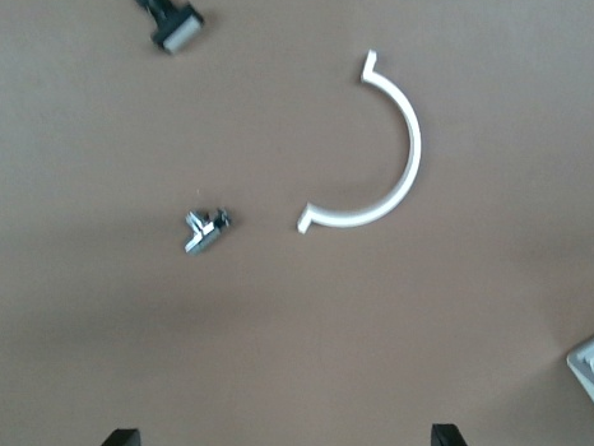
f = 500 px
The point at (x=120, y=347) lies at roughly 590 mm from the camera.
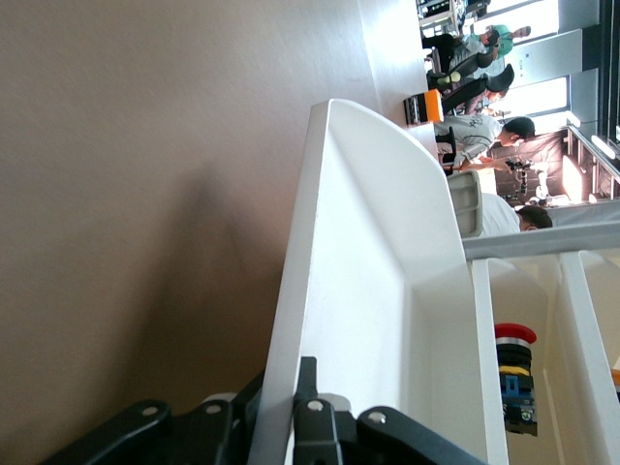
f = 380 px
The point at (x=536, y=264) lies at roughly 322 mm from the camera.
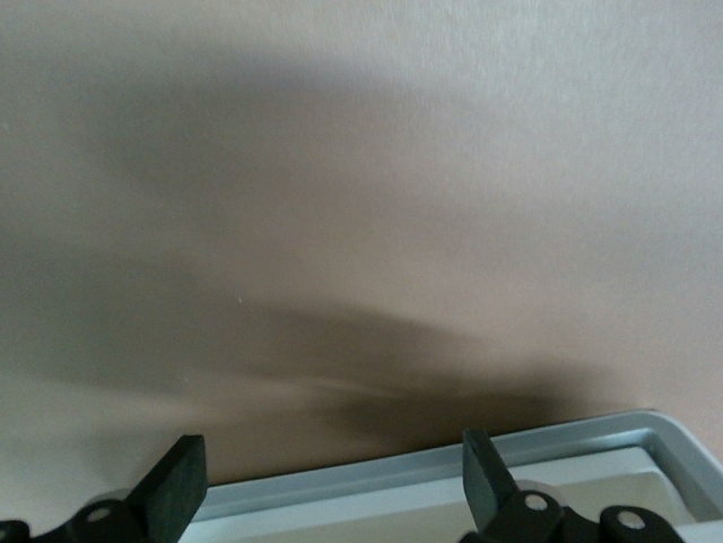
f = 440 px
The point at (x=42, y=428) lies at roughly 205 mm from the camera.
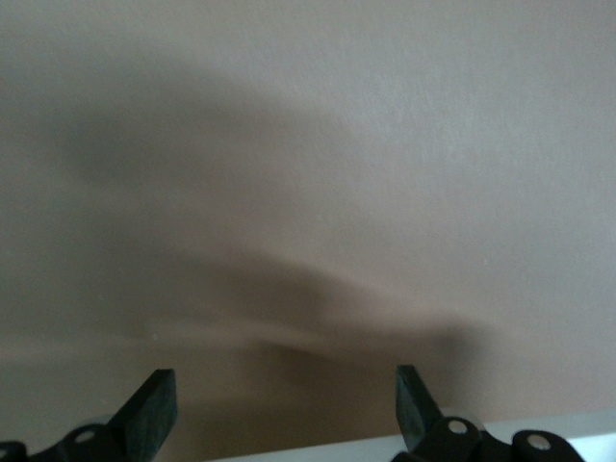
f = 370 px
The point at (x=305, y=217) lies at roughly 176 mm from the camera.
